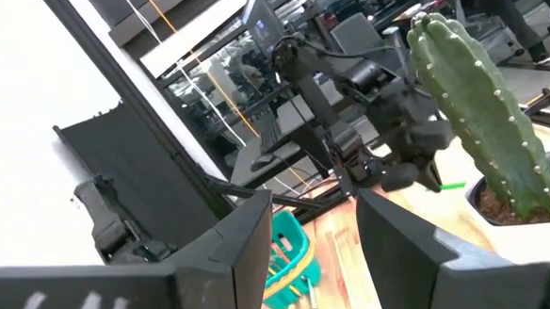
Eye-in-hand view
The spot at (29, 215) has a depth from the camera of 2.7 m.
The spot at (191, 105) has a depth from the camera of 3.8 m.
Looking through the camera, the spot at (27, 10) is about 3.2 m away.
Looking through the camera, the spot at (181, 5) is about 3.5 m away.
The direct distance between the spot at (27, 10) and the spot at (493, 8) works out to 4.6 m.
Looking at the spot at (203, 132) and the spot at (493, 8), what sits nearer the lens is the spot at (493, 8).
From the viewpoint of this photo, the spot at (38, 221) is 2.7 m away.
